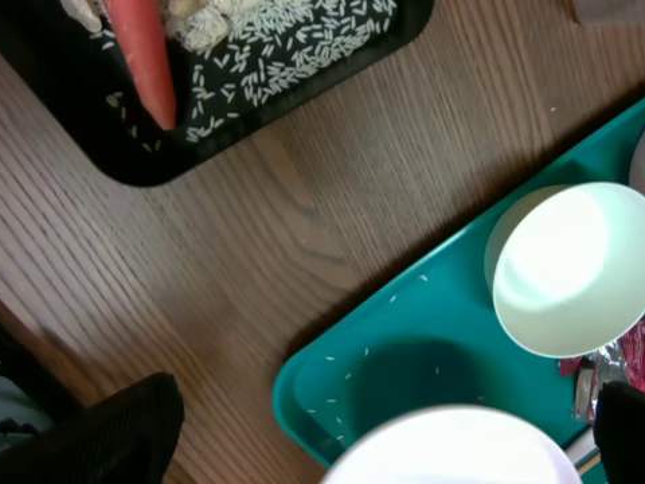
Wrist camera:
Along the horizontal axis, does the gripper sit right of the black tray at (x=73, y=73)?
Answer: yes
Is it more than 20 inches in a straight line from the gripper's fingertips to the carrot at (x=136, y=41)?
Answer: no
In the frame, is the teal tray at (x=419, y=351) left or right of the gripper jaws?
Answer: right
In the image, which vertical direction moves the gripper away from the black tray at (x=73, y=73)?
Answer: down
